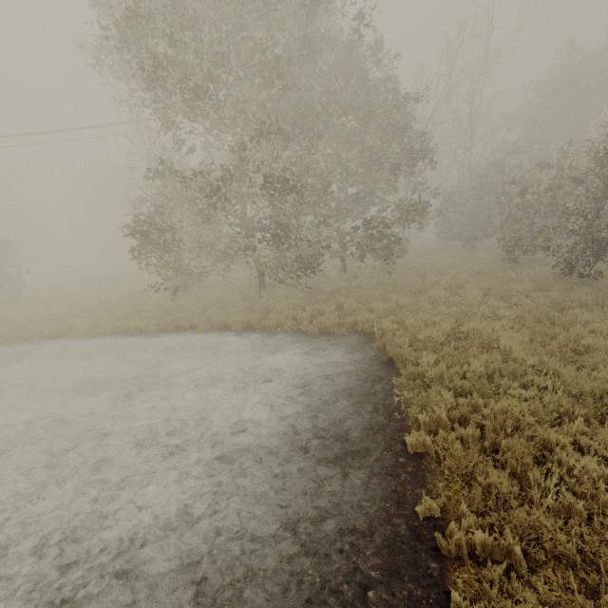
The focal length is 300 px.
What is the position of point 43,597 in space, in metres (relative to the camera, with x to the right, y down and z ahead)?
(-3.14, 3.53, 3.66)

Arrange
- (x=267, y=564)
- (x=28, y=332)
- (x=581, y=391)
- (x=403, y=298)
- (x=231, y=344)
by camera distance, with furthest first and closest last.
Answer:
1. (x=28, y=332)
2. (x=403, y=298)
3. (x=231, y=344)
4. (x=581, y=391)
5. (x=267, y=564)

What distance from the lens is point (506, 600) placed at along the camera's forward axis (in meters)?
2.70

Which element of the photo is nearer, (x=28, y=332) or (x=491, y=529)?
(x=491, y=529)

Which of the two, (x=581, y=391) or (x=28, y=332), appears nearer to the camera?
(x=581, y=391)

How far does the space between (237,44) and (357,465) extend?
47.4 feet

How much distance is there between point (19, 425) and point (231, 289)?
11.8 metres

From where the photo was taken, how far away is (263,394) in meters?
7.41

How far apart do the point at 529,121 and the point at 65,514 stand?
31.7m

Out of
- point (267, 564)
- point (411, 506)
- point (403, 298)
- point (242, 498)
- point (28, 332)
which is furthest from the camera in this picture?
point (28, 332)

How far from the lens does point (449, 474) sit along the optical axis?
4504 millimetres

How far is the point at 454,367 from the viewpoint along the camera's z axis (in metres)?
6.50

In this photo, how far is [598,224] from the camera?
10922 mm

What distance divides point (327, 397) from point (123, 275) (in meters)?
31.9

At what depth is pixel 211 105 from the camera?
10.7 metres

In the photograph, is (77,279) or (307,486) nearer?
(307,486)

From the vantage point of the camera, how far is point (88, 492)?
5.17 m

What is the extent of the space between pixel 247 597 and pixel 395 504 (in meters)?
2.10

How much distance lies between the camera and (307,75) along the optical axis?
12.7 m

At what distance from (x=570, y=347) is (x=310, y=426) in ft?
19.9

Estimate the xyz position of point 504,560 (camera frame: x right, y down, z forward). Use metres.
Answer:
(2.20, 2.82, 3.33)

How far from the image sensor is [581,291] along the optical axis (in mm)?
9828

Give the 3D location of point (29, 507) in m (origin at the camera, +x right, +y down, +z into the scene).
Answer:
(-4.54, 3.38, 5.04)
